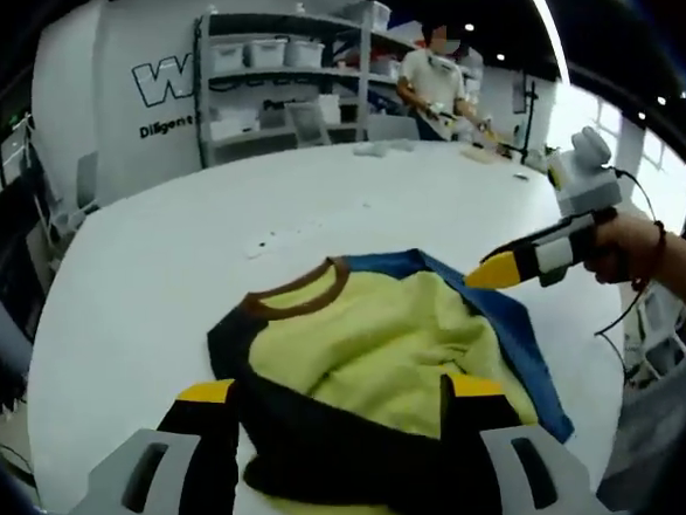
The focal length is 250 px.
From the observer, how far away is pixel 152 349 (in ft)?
0.660

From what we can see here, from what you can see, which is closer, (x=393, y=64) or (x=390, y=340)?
(x=390, y=340)

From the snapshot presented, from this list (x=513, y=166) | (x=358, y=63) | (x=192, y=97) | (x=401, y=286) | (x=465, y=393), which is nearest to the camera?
(x=465, y=393)

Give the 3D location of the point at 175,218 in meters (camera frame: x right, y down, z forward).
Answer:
(-0.361, -0.088, 0.446)

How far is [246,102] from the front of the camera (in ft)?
6.542

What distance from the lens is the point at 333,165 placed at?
739 mm

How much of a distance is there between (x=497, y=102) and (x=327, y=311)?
18.674 feet

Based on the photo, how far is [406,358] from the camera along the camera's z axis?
20.1 centimetres

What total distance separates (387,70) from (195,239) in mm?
2851

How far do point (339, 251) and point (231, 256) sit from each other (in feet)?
0.529

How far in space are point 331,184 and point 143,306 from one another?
48.8 centimetres

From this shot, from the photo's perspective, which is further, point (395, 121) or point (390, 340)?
point (395, 121)

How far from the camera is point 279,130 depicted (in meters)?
1.799

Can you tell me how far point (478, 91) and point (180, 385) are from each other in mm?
5564

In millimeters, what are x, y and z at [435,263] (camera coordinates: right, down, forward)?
(134, 9, 343)

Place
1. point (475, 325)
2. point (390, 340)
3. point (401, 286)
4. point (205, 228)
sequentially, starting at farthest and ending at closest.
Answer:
point (205, 228) > point (401, 286) > point (390, 340) > point (475, 325)

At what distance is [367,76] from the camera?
1966 mm

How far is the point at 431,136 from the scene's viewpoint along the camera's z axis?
1.419 m

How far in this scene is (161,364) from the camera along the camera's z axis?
0.623 ft

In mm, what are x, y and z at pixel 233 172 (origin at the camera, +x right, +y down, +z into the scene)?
(-340, -267, 689)

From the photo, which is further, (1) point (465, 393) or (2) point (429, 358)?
(2) point (429, 358)

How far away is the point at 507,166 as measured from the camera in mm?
1157

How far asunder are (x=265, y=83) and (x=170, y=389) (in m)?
2.726
